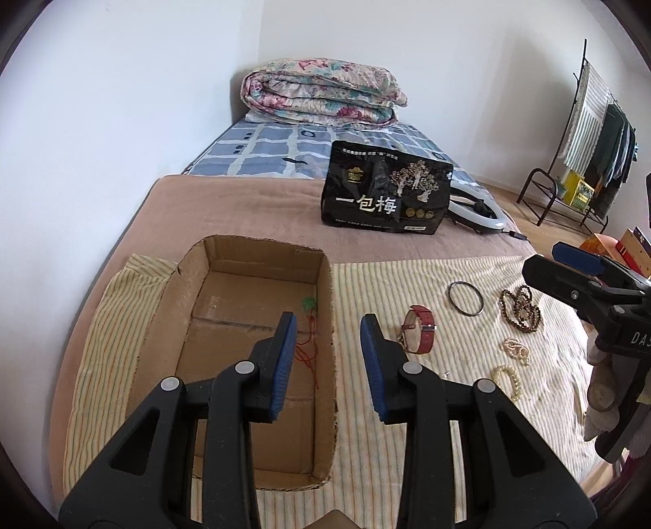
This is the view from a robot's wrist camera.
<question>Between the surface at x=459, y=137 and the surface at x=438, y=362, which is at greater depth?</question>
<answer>The surface at x=459, y=137</answer>
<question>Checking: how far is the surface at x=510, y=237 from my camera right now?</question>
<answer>53.0 cm</answer>
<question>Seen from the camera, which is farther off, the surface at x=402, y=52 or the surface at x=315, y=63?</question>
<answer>The surface at x=402, y=52</answer>
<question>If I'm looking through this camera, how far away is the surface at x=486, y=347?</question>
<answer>29.1 cm</answer>
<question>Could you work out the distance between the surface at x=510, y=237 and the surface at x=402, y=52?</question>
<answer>133.8 cm</answer>
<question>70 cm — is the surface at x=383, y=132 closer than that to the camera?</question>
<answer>No</answer>
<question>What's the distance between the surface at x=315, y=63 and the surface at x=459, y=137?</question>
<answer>122.1 cm</answer>
